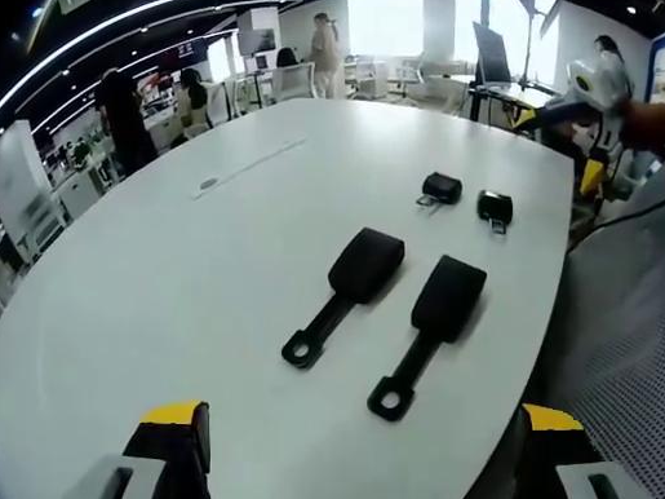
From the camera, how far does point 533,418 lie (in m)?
0.066

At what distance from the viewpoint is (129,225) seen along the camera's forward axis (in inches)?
16.70

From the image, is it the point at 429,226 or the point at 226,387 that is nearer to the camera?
the point at 226,387

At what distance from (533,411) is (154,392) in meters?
0.280

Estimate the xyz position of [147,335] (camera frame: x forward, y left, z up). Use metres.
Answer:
(0.235, 0.202, -0.085)

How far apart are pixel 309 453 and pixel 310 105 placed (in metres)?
0.990

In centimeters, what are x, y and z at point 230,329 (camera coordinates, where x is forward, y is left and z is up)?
(23.6, 9.7, -7.2)

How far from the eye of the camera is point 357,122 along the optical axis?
657 millimetres

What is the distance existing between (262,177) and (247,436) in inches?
15.67

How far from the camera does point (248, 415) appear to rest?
0.174m

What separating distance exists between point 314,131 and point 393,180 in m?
0.320

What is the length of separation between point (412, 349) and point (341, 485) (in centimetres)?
11.7

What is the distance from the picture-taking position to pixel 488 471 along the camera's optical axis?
119 mm

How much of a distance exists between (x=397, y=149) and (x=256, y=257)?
35.0cm

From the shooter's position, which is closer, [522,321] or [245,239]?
[522,321]

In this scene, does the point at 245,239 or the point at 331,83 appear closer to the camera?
the point at 245,239

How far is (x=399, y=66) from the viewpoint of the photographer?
130.75 inches

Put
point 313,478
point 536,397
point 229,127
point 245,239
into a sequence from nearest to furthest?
point 313,478, point 536,397, point 245,239, point 229,127

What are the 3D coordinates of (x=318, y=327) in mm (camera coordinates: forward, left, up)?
(224, 13, -66)

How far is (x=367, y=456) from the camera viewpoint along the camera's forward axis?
0.144 meters

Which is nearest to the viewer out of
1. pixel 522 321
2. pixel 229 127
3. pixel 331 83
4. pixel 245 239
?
pixel 522 321

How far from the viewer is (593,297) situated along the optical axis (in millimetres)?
168

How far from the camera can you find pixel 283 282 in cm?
27.2
